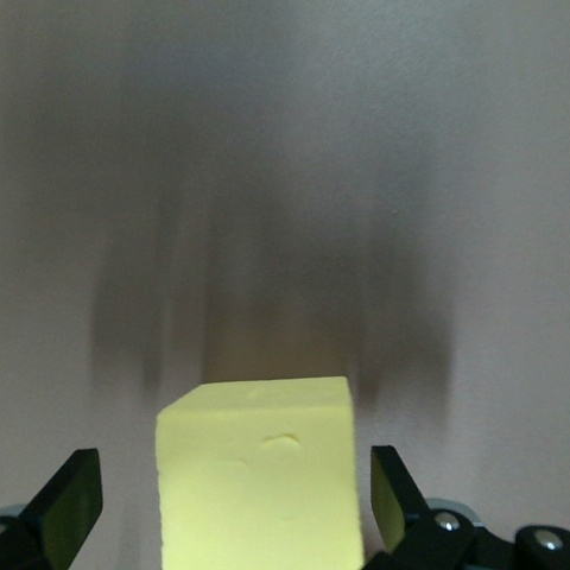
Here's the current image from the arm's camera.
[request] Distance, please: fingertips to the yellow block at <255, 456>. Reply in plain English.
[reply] From the fingertips, the distance to the yellow block at <255, 456> comes to 1.0 inches.
